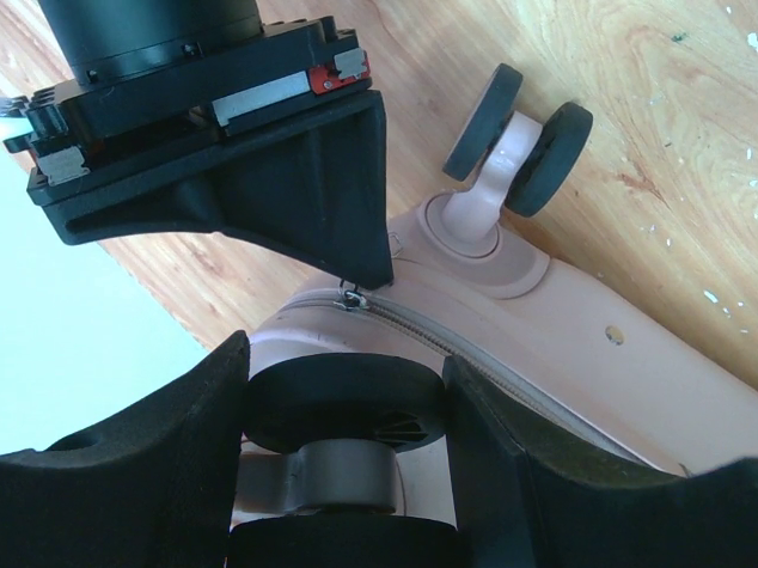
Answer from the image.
Q1. Say the depth of the small black wheel seen at (331, 395). (Unit: mm)
A1. about 117 mm

Q2. how far ahead of the gripper tips is the zip seen at (374, 307) along its axis
(Unit: mm)
A2. about 43 mm

Q3. Is the closest approach of the TCP's axis to the zip seen at (374, 307) within 10 mm?
A3. no

